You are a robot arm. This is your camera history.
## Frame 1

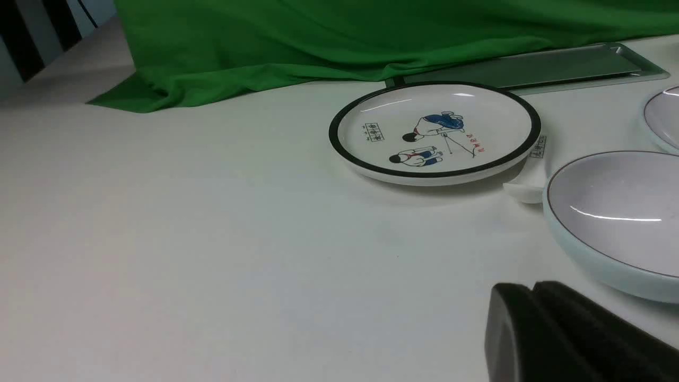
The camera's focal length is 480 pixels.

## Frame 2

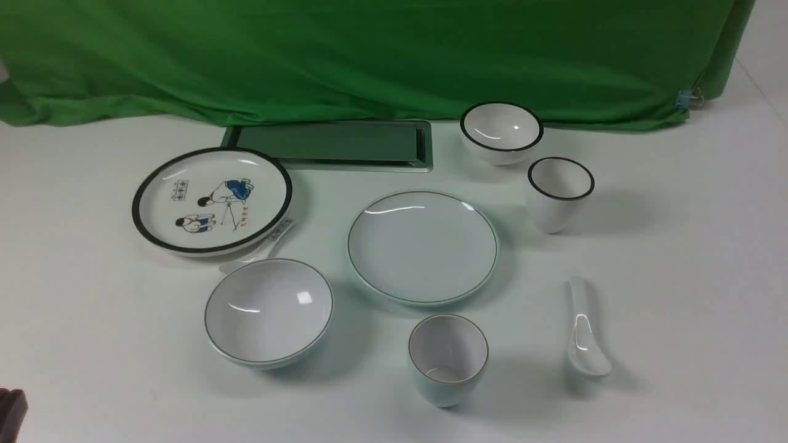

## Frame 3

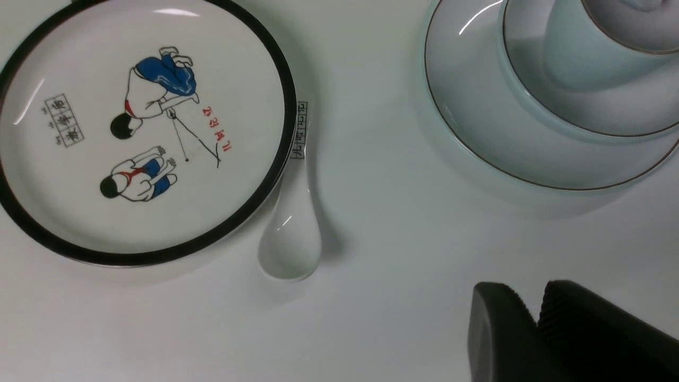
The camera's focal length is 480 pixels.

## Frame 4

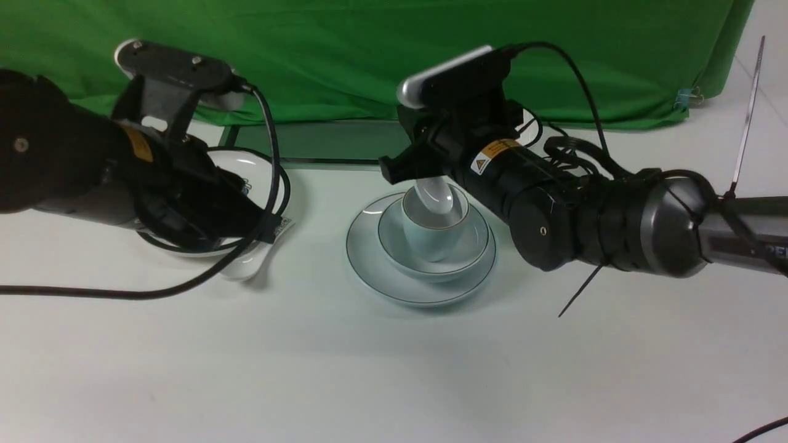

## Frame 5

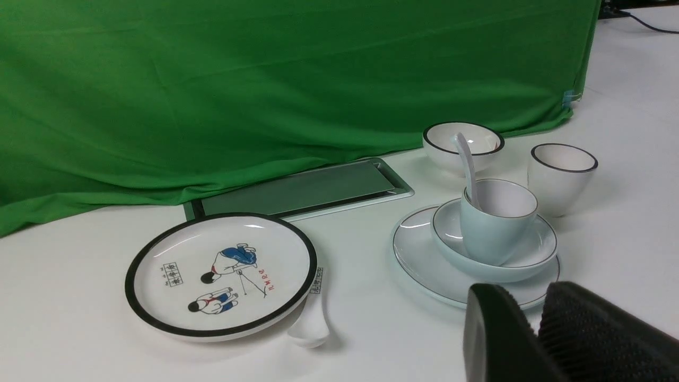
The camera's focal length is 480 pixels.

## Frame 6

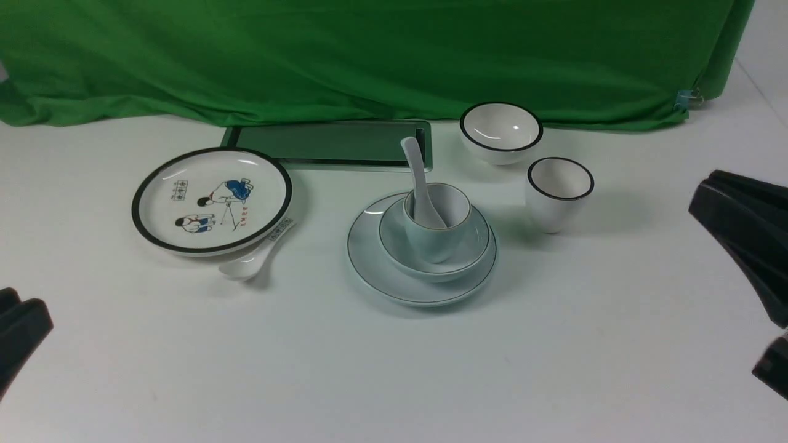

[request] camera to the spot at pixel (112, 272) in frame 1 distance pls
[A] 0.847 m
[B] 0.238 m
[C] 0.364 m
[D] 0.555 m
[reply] [C]
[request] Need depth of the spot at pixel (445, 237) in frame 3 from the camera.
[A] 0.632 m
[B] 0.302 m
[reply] [B]
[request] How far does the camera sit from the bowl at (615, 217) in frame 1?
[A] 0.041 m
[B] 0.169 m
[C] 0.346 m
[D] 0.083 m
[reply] [C]
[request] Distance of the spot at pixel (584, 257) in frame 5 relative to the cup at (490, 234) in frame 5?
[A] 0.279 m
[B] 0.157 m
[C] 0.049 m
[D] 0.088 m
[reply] [B]
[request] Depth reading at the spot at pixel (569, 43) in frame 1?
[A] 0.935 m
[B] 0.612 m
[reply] [B]
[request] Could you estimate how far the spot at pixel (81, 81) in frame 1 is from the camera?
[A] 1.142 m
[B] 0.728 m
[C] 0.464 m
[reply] [B]
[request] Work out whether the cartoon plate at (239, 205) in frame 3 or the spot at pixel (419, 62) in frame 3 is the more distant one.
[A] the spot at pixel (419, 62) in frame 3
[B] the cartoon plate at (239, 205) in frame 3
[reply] [A]
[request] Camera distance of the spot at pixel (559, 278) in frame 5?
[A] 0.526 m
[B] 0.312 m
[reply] [A]
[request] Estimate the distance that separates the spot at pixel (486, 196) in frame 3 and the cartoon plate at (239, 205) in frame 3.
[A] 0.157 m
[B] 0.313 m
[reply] [A]
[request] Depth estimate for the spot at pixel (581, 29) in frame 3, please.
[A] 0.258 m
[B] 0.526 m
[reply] [A]
